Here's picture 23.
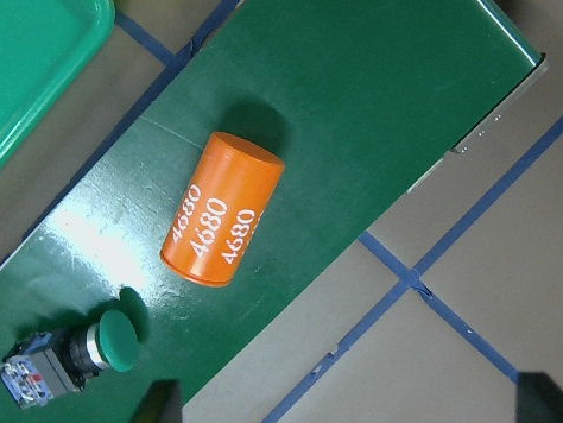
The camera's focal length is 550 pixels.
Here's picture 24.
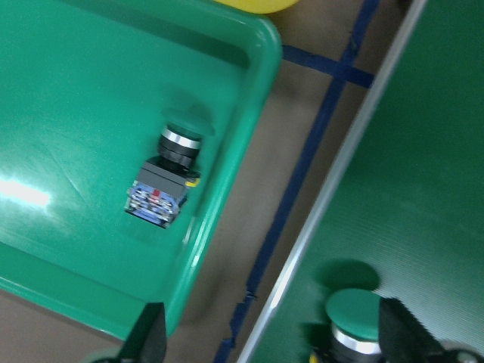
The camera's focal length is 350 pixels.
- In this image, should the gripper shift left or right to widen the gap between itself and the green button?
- Left.
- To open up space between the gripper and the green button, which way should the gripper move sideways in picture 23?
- Right.
